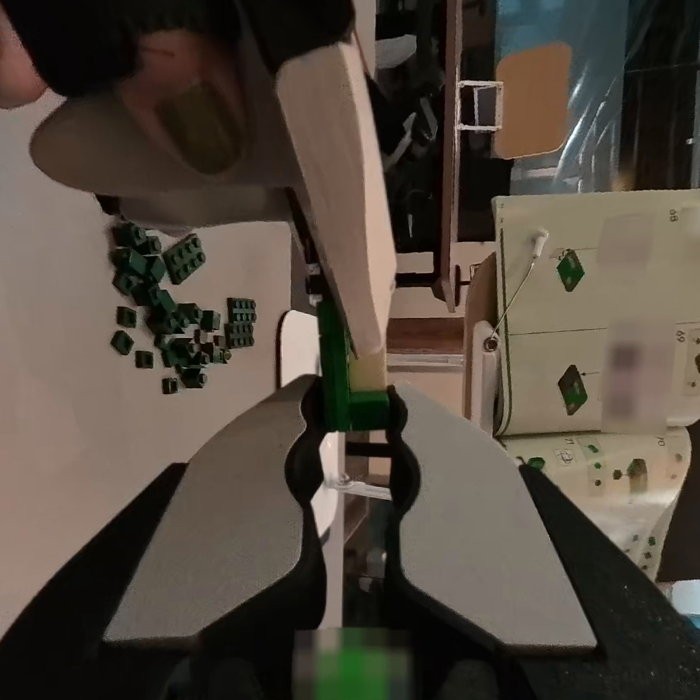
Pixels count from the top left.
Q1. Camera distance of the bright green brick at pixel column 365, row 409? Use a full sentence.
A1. The depth of the bright green brick at pixel column 365, row 409 is 114 mm.

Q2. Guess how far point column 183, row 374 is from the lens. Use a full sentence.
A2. The photo places point column 183, row 374 at a depth of 251 mm.

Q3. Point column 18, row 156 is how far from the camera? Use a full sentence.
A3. From the lens, point column 18, row 156 is about 169 mm away.

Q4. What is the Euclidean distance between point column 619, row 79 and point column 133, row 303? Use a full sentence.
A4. The distance of point column 619, row 79 from point column 133, row 303 is about 4537 mm.

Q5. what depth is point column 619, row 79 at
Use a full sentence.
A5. Point column 619, row 79 sits 3762 mm from the camera.

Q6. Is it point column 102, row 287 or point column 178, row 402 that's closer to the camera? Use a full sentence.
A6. Looking at point column 102, row 287 and point column 178, row 402, what sits nearer the lens is point column 102, row 287.

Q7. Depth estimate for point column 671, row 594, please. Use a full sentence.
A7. From the lens, point column 671, row 594 is about 3182 mm away.

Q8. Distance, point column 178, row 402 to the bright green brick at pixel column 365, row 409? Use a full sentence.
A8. distance from point column 178, row 402 to the bright green brick at pixel column 365, row 409 is roughly 165 mm

